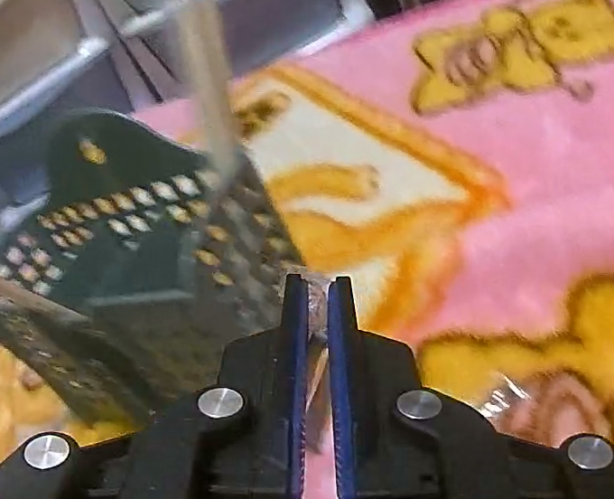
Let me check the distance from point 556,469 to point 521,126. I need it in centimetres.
About 32.4 centimetres.
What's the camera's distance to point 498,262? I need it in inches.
About 10.8 inches.
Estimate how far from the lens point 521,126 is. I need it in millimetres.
About 354 millimetres.
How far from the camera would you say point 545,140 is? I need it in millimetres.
About 330 millimetres.
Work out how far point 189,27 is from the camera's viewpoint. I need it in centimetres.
About 20.4 centimetres.
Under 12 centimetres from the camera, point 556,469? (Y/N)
Y.
